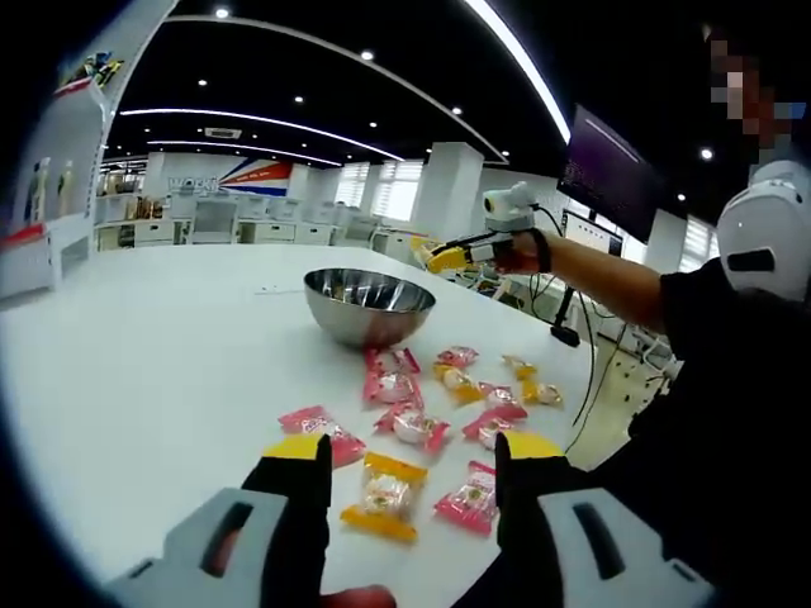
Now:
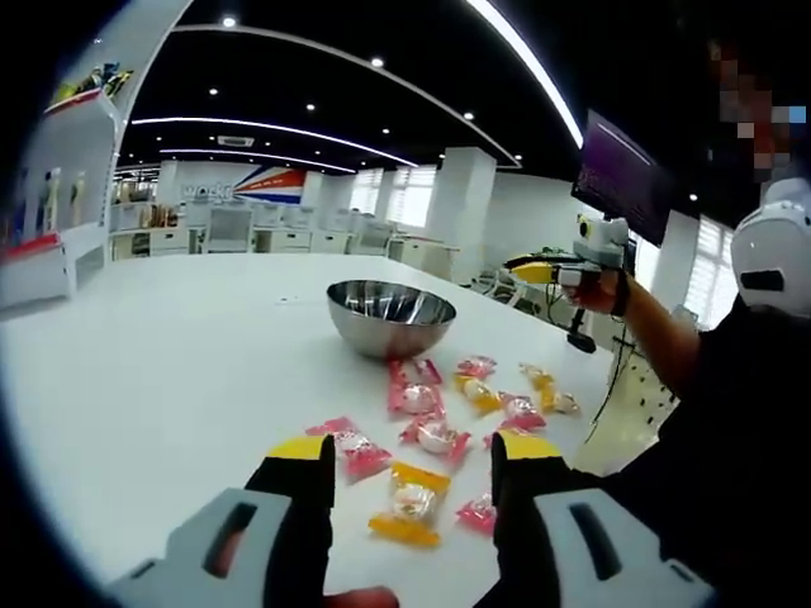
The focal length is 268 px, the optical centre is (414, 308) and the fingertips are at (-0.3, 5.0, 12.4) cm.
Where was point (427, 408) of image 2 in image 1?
[404, 397]
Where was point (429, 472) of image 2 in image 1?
[405, 463]
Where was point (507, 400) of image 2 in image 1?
[488, 391]
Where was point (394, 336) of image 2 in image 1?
[372, 323]
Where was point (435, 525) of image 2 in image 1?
[411, 518]
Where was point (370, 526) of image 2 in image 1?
[342, 519]
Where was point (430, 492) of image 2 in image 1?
[404, 483]
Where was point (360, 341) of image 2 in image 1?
[338, 328]
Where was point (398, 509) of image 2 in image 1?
[370, 502]
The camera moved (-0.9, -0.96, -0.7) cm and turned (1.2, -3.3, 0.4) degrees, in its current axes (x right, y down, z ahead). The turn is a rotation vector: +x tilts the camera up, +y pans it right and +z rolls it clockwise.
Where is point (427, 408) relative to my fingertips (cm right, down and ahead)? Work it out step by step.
Same point in image 1: (404, 397)
Lens distortion: small
Without the rotation = (404, 397) rotated by (-1.2, 3.3, -0.4) degrees = (420, 403)
Shift in x = 420 − 427 = -7 px, too small to triangulate
Estimated depth ≈ 29.7 cm
Right of the camera ≈ 1.6 cm
Down from the camera ≈ 11.7 cm
Offset = (right, down, depth) − fingertips = (1.6, 11.7, 29.7) − (-0.3, 5.0, 12.4) = (1.9, 6.7, 17.3) cm
Between the fingers? no
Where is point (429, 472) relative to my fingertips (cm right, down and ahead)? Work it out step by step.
Same point in image 1: (405, 463)
Lens distortion: too large to triangulate
Estimated depth ≈ 20.1 cm
Right of the camera ≈ 1.4 cm
Down from the camera ≈ 14.3 cm
Offset = (right, down, depth) − fingertips = (1.4, 14.3, 20.1) − (-0.3, 5.0, 12.4) = (1.7, 9.3, 7.7) cm
Between the fingers? no
